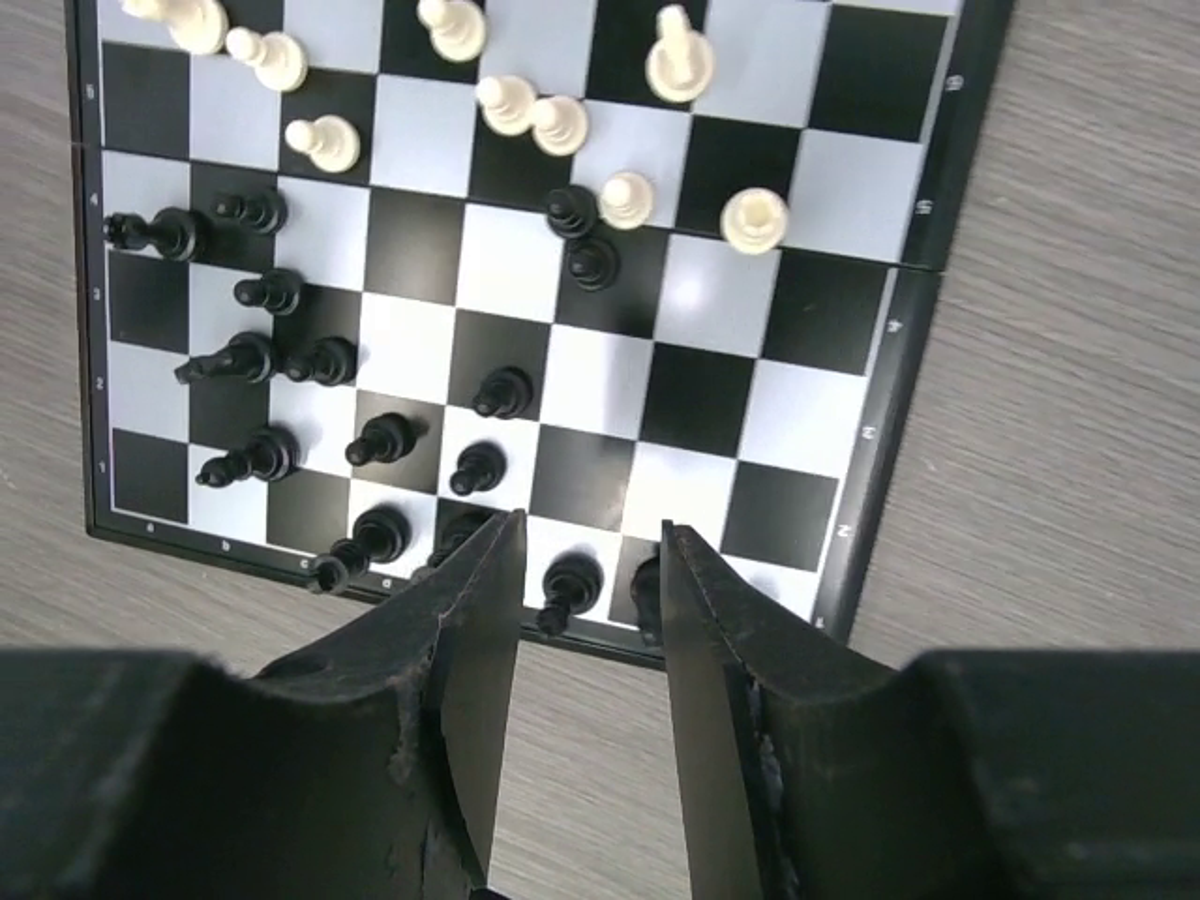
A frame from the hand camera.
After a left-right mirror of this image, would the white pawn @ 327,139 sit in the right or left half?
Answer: right
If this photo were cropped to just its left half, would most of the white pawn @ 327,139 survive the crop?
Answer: yes
